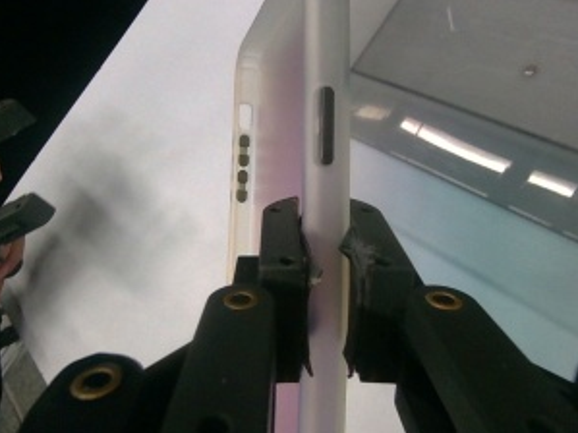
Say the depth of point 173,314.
approximately 31.2 centimeters
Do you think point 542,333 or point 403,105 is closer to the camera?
point 542,333
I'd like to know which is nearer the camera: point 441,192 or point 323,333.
point 323,333
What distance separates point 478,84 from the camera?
approximately 26.7 centimeters
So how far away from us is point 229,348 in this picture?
approximately 6.0 centimeters
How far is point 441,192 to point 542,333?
approximately 9.1 centimeters
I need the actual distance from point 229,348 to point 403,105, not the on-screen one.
approximately 25.9 centimeters
